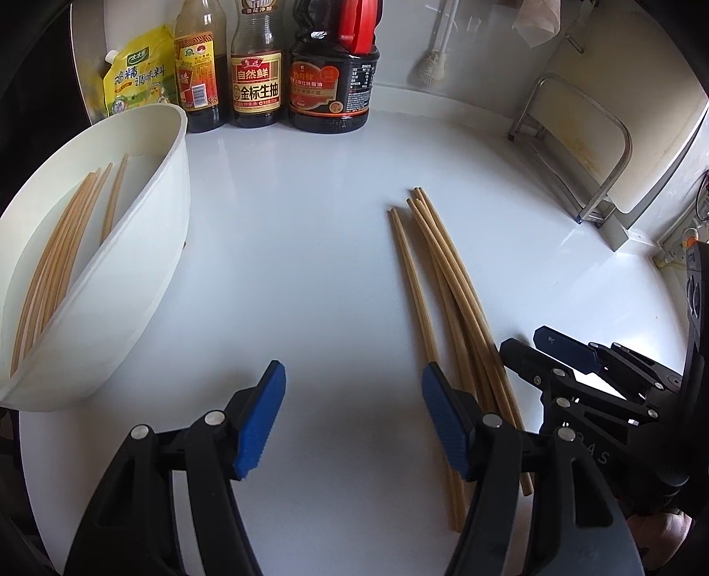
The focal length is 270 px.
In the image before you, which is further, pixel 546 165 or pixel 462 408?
pixel 546 165

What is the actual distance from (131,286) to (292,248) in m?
0.112

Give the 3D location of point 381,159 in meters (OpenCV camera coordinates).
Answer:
(0.029, -0.144, 0.259)

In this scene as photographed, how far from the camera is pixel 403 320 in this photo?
0.559 feet

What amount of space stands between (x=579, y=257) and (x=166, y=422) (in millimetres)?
419

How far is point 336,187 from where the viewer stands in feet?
0.738

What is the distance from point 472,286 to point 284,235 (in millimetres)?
143

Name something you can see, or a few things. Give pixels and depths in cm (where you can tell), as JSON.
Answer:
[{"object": "white plastic basin", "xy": [146, 248], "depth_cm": 10.6}, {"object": "steel rack", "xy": [590, 151]}, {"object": "glossy white countertop", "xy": [301, 248], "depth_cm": 18.7}, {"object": "dark sauce bottles", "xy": [330, 75], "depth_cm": 20.8}]

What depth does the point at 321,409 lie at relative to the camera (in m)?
0.137

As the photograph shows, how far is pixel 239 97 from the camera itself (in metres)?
0.231

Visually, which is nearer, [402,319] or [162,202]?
[162,202]

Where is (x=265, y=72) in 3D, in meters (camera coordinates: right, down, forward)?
(-0.097, -0.245, 0.209)

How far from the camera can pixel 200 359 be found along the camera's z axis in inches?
5.49

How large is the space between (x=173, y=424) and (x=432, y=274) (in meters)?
0.197

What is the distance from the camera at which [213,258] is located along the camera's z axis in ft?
0.570

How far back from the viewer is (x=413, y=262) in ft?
0.622

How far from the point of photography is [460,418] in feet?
0.252

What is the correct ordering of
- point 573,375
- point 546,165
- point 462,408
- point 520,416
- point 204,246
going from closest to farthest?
point 462,408
point 573,375
point 520,416
point 204,246
point 546,165
